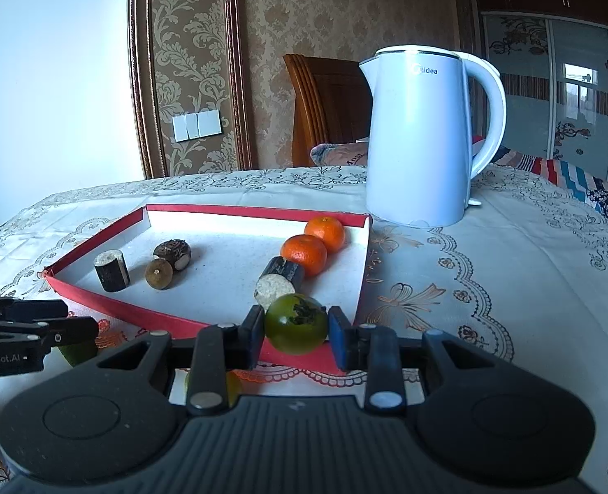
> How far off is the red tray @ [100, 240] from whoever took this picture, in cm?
About 32.8 centimeters.
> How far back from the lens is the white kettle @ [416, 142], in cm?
About 34.7 centimeters.
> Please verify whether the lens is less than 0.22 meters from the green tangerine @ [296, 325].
Yes.
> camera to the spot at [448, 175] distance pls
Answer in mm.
About 355 millimeters.
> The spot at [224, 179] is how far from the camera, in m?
About 0.617 meters.
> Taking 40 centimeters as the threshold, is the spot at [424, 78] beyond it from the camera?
No.
